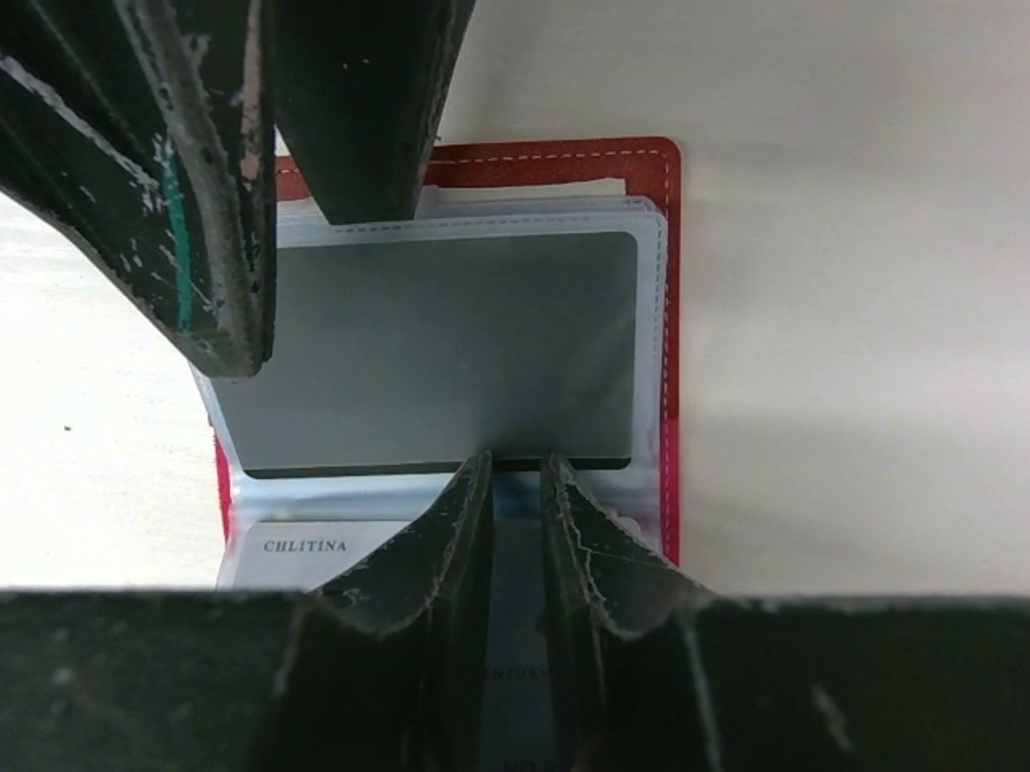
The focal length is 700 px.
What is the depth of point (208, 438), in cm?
16.0
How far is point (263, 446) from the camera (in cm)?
15.1
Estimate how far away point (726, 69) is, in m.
0.14
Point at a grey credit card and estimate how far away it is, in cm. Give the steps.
Pixel: (457, 341)
Endpoints: (422, 242), (429, 470)
Span in the image = √((429 − 422)² + (470 − 242)²) = 228 px
True span ≈ 4.9 cm
Depth = focal length × true span ÷ span in the image = 700 × 4.9 ÷ 228 = 15.0 cm
